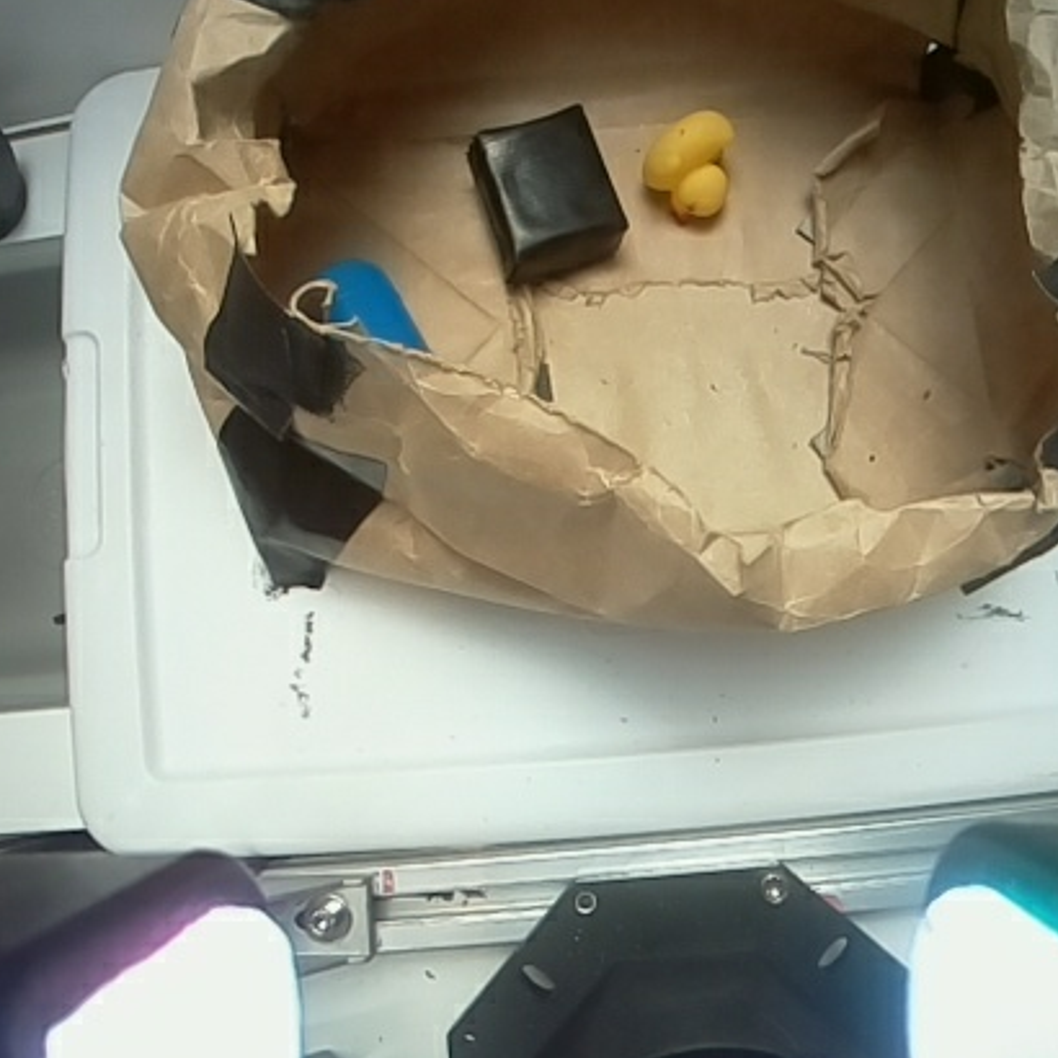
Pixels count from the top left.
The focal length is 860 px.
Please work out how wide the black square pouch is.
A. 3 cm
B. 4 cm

B

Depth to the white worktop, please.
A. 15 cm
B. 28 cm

B

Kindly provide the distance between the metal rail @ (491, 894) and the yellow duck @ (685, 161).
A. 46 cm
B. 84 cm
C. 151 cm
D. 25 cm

D

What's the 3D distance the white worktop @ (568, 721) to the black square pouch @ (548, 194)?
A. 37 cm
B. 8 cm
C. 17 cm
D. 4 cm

C

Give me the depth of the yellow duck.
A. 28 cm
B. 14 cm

A

